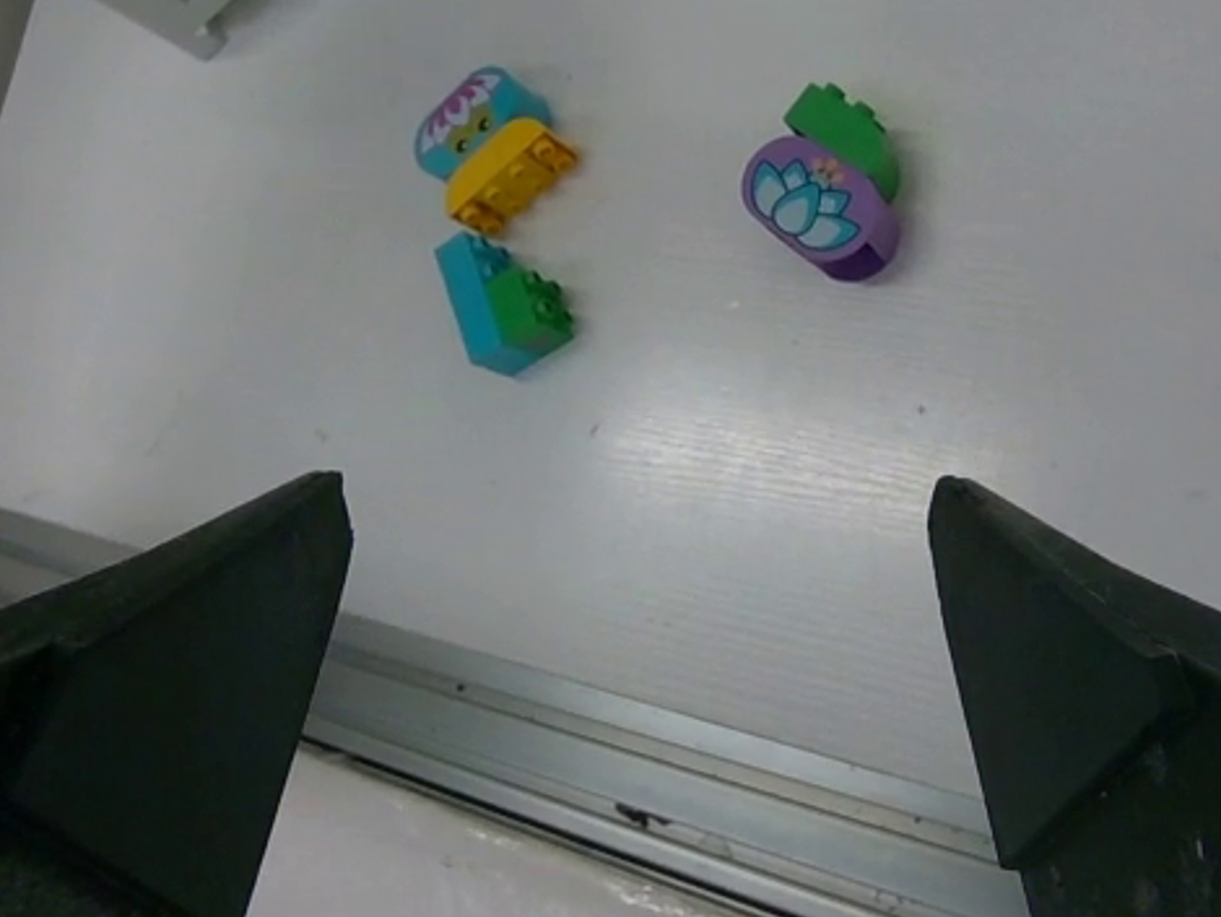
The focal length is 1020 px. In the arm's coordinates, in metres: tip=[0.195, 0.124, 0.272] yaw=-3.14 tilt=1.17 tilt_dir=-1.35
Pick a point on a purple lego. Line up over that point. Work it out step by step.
Purple lego: at (817, 201)
Going straight down, the gripper lands at: (986, 576)
Gap right in the picture ≈ -0.049 m
Gap up in the picture ≈ 0.142 m
Picture right, in the arm's axes = (cos(yaw), sin(yaw)) = (cos(-3.14), sin(-3.14)) = (-1.000, -0.002)
Picture up, in the arm's axes = (-sin(yaw), cos(yaw)) = (0.002, -1.000)
Move = gap right * picture right + gap up * picture up = -0.049 * (-1.000, -0.002) + 0.142 * (0.002, -1.000) = (0.049, -0.142) m
New position = tip + move = (0.195, 0.124) + (0.049, -0.142) = (0.244, -0.018) m
Length of the move = sqrt(0.049^2 + (-0.142)^2) = 0.150 m
Lined up already (within 0.02 m)? 0.150 >= 0.02, so no
